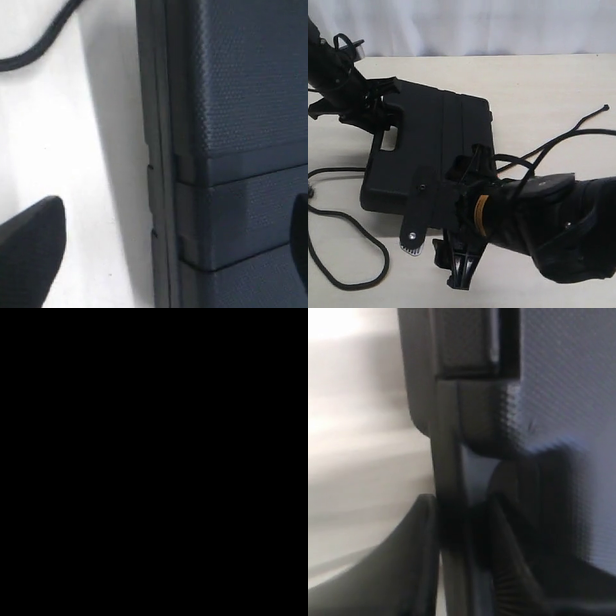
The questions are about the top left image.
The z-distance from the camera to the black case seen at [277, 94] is 136 mm.
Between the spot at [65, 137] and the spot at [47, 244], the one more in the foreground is the spot at [47, 244].
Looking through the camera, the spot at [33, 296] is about 87 mm away.
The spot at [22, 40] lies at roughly 195 mm from the camera.
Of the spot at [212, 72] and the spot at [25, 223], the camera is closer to the spot at [25, 223].
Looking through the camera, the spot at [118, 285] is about 204 mm away.
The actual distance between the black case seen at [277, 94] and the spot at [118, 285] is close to 143 mm.
